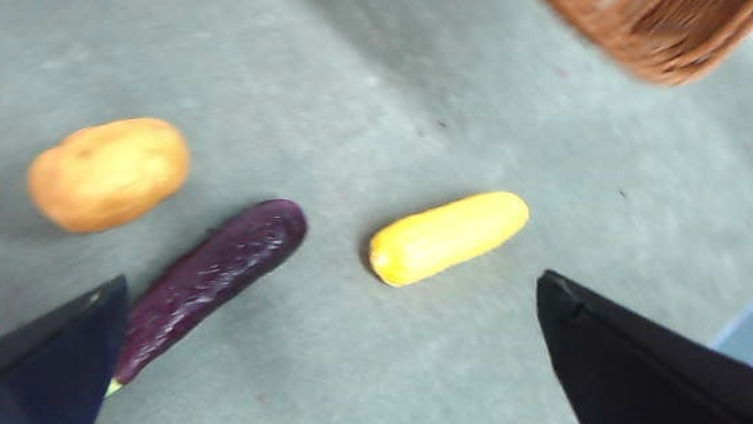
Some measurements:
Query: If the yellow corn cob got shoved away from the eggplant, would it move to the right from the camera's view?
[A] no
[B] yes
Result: B
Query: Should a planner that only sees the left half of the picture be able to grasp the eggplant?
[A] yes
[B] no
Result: A
